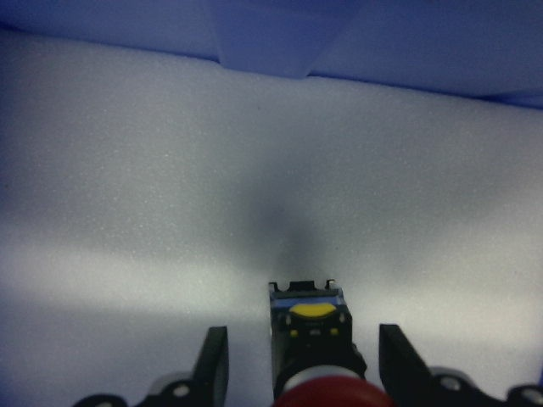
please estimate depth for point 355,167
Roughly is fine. 16 cm, roughly.
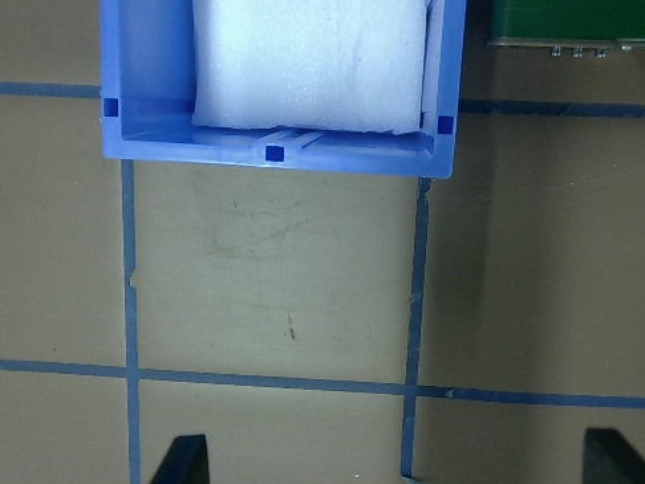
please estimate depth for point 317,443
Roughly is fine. 54 cm, roughly.
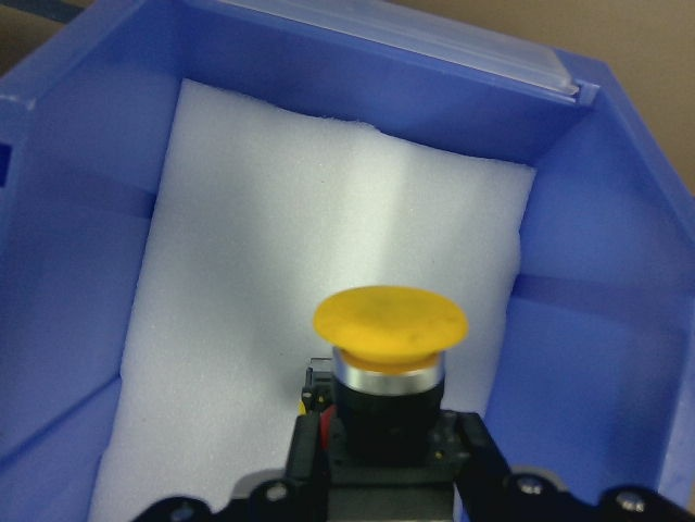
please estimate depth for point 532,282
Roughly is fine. 23 cm, roughly.
